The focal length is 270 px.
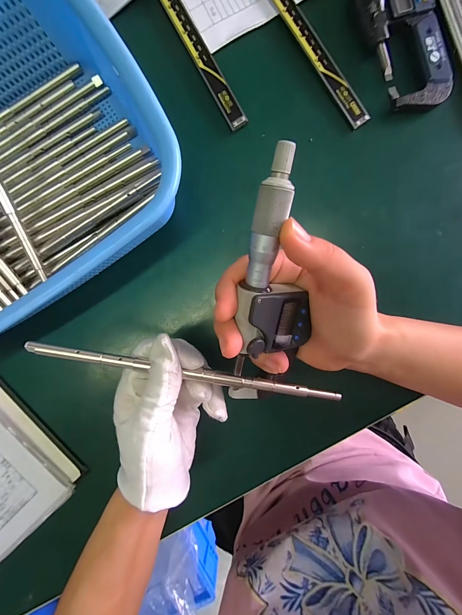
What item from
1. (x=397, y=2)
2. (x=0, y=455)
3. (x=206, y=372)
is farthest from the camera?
(x=0, y=455)

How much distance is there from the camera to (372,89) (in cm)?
23.3

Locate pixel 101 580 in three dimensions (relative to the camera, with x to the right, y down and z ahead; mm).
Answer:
(-96, 201, 197)

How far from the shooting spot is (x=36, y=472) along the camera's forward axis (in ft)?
0.818

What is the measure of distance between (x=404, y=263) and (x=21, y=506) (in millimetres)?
419

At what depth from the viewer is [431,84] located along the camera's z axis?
0.735 ft

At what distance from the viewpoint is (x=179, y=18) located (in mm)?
236

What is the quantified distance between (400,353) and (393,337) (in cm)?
1.4

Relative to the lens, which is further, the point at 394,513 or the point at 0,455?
the point at 0,455

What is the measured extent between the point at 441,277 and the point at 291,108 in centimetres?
20.5

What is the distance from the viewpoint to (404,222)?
0.242 metres

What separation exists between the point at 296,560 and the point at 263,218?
268mm

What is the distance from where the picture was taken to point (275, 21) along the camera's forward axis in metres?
0.235

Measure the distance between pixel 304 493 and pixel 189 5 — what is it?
0.502 metres

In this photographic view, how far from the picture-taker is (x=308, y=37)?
0.762ft

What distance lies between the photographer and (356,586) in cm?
18.9

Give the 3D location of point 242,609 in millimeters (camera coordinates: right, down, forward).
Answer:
(9, 236, 209)

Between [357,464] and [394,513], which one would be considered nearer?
[394,513]

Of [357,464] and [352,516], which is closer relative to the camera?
[352,516]

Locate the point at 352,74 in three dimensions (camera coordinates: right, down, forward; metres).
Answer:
(0.107, -0.205, 0.236)

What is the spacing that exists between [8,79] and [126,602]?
1.466 ft

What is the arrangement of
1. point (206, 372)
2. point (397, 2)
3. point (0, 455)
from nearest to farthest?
point (206, 372), point (397, 2), point (0, 455)

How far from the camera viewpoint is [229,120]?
239 millimetres
